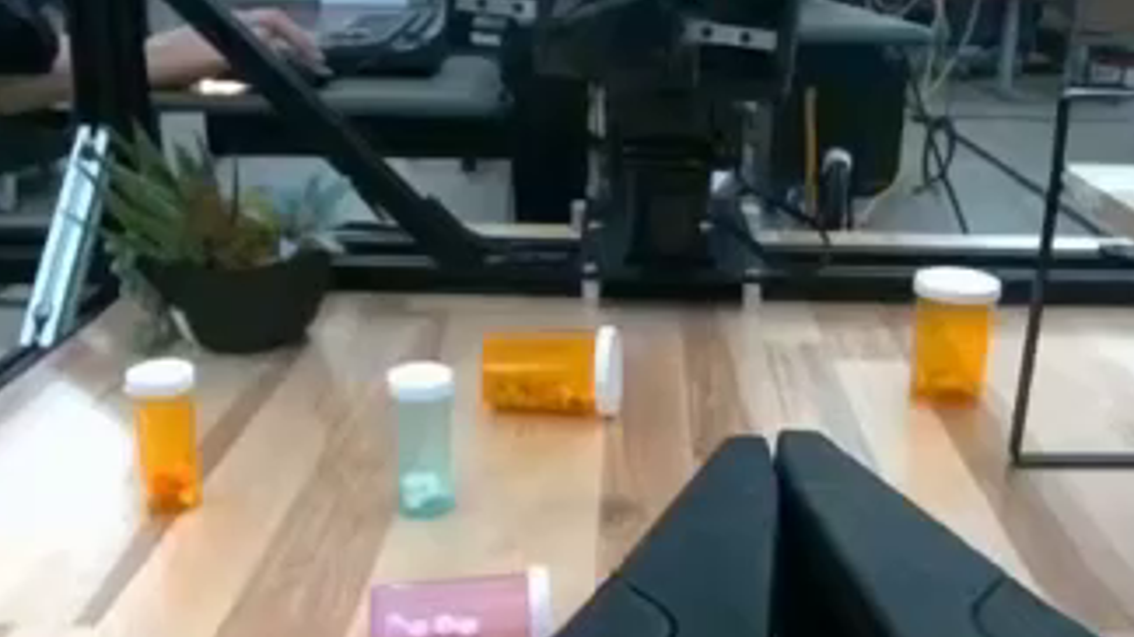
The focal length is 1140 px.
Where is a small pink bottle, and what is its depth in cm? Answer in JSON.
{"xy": [477, 610], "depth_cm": 42.8}
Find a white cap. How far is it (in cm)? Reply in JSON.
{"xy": [155, 383], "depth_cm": 49.5}
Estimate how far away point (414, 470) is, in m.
0.52
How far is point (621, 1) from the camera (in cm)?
53.4
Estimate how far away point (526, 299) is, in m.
0.80
